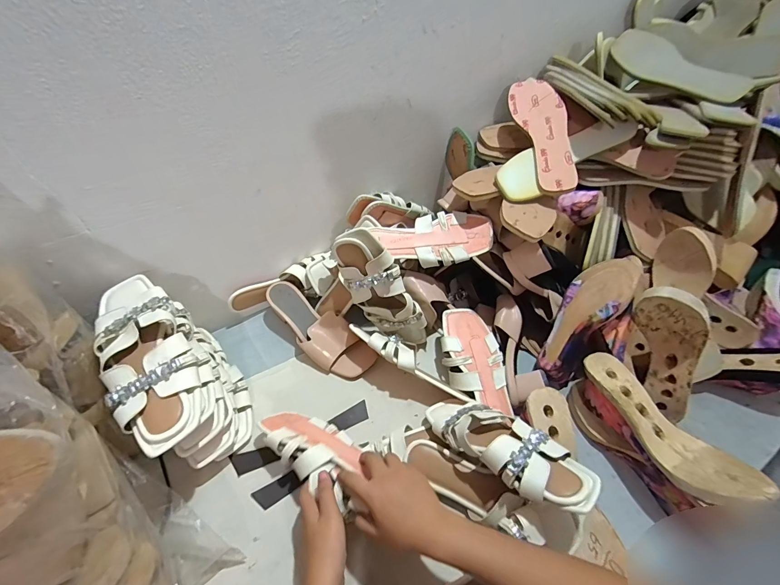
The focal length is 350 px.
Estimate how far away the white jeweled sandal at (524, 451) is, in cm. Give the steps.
Opposite edges: (437, 403), (592, 509)
True size ≈ 25.4 cm
Size in the image = √((592 - 437)² + (509 - 403)²) = 188 px
Distance from the camera = focal length × true size / size in the image = 350 × 25.4 / 188 = 47.3 cm
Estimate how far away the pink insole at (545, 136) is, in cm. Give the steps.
Opposite edges: (526, 79), (570, 191)
True size ≈ 20.3 cm
Size in the image = √((570 - 526)² + (191 - 79)²) = 120 px
Distance from the camera = focal length × true size / size in the image = 350 × 20.3 / 120 = 59.2 cm
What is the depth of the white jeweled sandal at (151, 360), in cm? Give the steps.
Opposite edges: (146, 276), (189, 462)
True size ≈ 24.9 cm
Size in the image = √((189 - 146)² + (462 - 276)²) = 191 px
Distance from the camera = focal length × true size / size in the image = 350 × 24.9 / 191 = 45.6 cm
